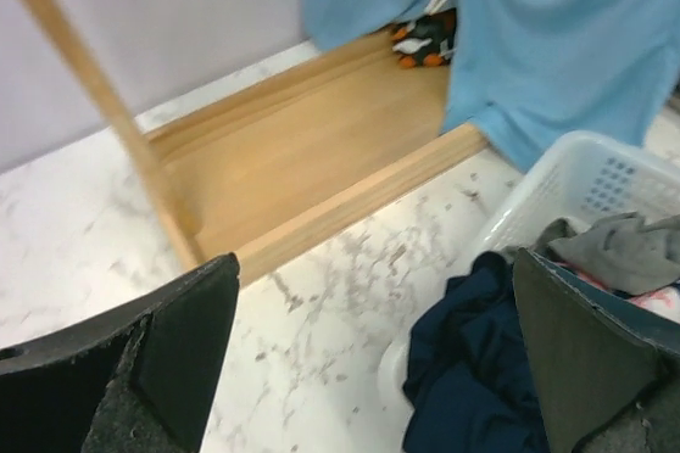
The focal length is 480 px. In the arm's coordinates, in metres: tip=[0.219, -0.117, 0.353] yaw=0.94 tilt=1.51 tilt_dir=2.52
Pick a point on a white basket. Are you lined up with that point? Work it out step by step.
White basket: pixel (590, 177)
Spot straight below the gripper: (402, 449)
Offset right in the image ≈ 0.209 m
Offset up in the image ≈ 0.249 m
Image right, in the arm's axes = (cos(yaw), sin(yaw)) = (cos(0.94), sin(0.94)) = (0.590, 0.808)
Image up, in the arm's axes = (-sin(yaw), cos(yaw)) = (-0.808, 0.590)
Move = offset right × image right + offset up × image up = 0.209 × (0.590, 0.808) + 0.249 × (-0.808, 0.590) = (-0.078, 0.316) m
Target = tip + move = (0.219, -0.117) + (-0.078, 0.316) = (0.141, 0.199) m
Length of the move = √((-0.078)² + 0.316²) = 0.325 m
Lined up (within 0.02 m)? 0.325 ≥ 0.02, so no
